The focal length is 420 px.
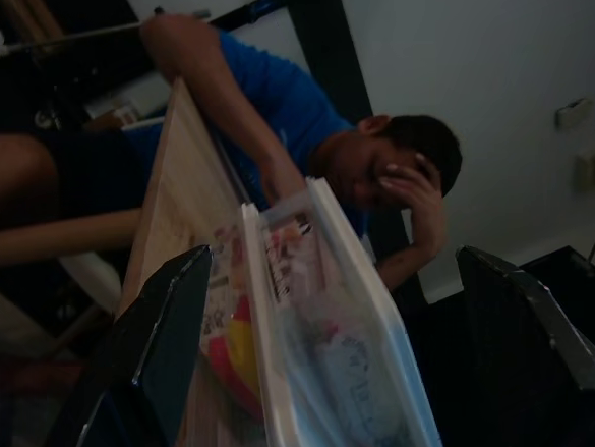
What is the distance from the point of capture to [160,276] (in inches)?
3.55

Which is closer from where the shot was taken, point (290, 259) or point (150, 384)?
point (150, 384)

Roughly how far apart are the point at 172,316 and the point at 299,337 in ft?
0.410

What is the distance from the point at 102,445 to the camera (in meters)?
0.062

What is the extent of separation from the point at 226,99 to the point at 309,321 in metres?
0.431

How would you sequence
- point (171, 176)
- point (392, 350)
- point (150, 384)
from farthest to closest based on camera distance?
point (171, 176) > point (392, 350) > point (150, 384)

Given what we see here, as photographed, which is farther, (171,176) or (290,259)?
(171,176)

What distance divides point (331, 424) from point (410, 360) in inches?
2.49

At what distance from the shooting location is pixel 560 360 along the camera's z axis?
0.066 metres

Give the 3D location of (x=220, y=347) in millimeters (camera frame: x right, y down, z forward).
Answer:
(-40, 64, 215)

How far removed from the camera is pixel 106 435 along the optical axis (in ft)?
0.208

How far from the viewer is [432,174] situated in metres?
0.679

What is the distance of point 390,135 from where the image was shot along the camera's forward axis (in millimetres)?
719

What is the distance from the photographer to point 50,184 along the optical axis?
2.219ft

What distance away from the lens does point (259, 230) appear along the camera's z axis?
10.41 inches

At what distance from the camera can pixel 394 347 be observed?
0.553ft

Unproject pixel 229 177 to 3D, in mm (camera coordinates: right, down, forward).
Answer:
(-97, -66, 597)

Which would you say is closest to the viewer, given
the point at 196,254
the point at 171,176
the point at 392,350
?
the point at 196,254

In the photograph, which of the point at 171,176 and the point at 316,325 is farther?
the point at 171,176

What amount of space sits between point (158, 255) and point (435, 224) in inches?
20.34

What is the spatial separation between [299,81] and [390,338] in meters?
0.647

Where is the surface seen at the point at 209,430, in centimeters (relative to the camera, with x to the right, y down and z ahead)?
(-4.2, 9.9, 19.9)

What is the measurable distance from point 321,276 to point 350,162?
0.552m
